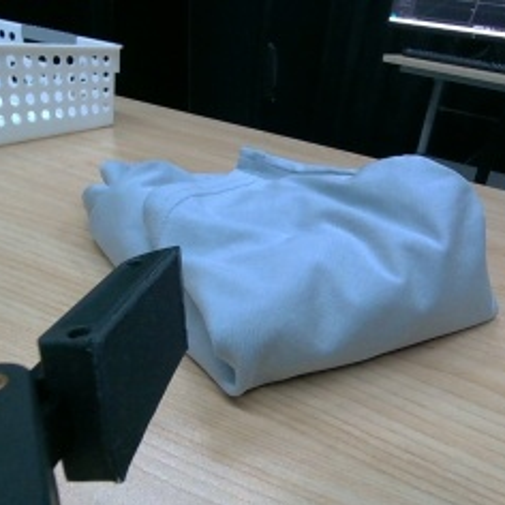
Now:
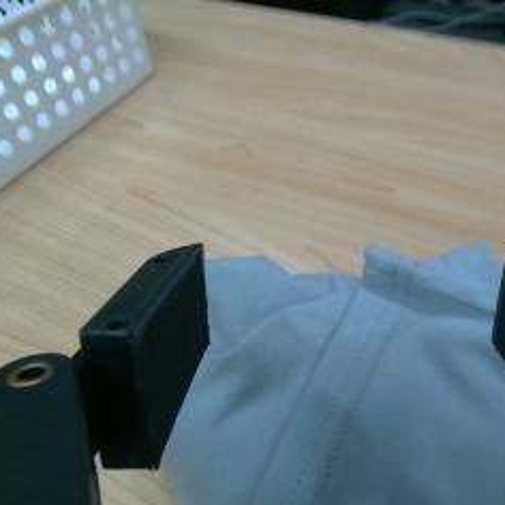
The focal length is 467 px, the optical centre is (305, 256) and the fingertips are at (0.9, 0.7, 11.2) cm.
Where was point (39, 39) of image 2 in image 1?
[34, 66]
